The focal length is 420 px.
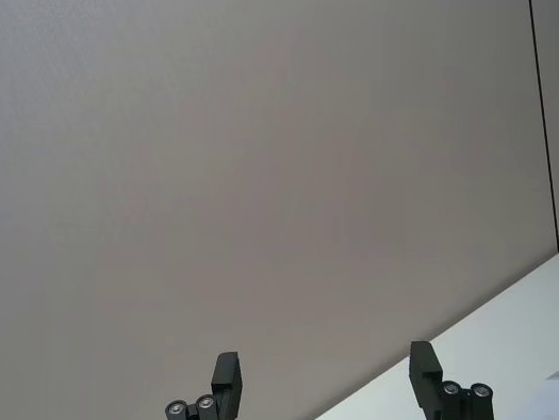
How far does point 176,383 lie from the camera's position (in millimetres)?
326

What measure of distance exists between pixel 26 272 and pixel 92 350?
69mm

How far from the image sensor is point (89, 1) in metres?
0.259

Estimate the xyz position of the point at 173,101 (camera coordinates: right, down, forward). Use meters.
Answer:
(-0.072, -0.073, 0.291)

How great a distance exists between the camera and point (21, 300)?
26.6 centimetres

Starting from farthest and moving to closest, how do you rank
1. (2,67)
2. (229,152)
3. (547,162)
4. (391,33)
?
(547,162)
(391,33)
(229,152)
(2,67)

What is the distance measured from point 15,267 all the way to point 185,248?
0.106 metres

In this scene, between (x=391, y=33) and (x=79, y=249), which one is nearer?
(x=79, y=249)

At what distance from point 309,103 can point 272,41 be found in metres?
0.056

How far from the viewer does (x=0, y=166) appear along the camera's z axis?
250mm

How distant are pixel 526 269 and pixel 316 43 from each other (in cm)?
40.7

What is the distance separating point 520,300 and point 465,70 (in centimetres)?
24.5

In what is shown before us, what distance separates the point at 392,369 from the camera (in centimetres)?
36.8

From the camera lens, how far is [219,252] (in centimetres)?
32.6

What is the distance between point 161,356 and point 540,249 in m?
0.500

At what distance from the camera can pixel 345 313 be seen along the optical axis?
0.405m

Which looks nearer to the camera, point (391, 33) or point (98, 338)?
point (98, 338)

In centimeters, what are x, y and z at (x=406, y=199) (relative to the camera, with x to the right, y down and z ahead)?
(12.9, -1.0, 42.2)

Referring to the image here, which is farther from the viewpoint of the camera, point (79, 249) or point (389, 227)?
point (389, 227)

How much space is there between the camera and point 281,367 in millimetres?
375

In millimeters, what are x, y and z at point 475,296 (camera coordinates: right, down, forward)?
(241, 107, 499)

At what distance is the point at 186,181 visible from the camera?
30.4 centimetres

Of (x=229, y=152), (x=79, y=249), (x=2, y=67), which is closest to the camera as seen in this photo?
(x=2, y=67)
